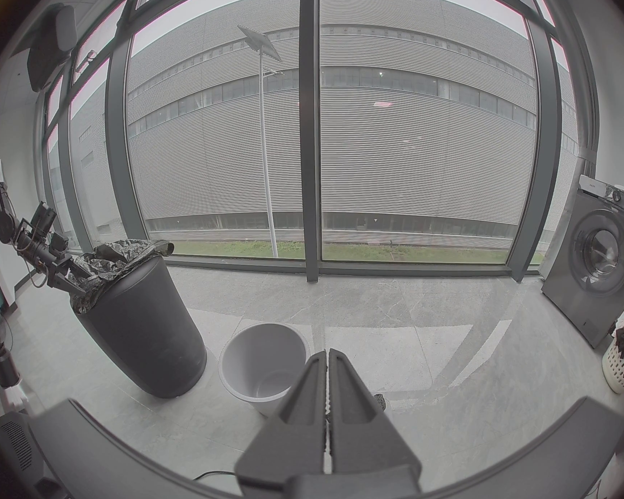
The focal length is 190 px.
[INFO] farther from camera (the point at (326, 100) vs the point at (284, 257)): the point at (284, 257)
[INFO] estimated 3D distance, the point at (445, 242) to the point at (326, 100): 1038 mm
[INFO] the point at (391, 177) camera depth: 878 mm
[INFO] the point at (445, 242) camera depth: 990 mm
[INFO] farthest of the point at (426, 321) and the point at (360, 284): the point at (360, 284)
